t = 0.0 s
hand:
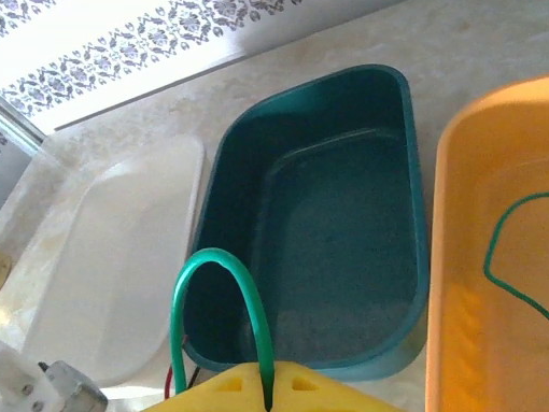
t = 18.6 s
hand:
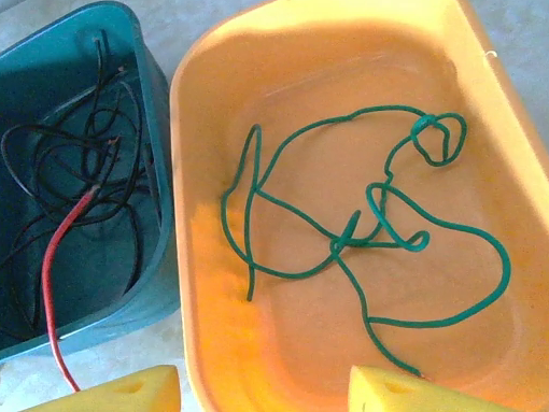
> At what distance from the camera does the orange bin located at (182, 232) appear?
around 207 millimeters
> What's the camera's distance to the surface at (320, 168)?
around 271 millimeters
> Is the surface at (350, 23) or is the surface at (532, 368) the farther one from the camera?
the surface at (350, 23)
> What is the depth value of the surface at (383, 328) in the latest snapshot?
around 220 millimeters
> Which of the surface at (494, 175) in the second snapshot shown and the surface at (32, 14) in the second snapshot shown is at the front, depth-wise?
the surface at (494, 175) in the second snapshot shown
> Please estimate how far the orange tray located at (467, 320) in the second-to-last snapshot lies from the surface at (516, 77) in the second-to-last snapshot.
around 223 millimeters
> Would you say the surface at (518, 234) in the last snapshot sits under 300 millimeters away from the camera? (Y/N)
Y
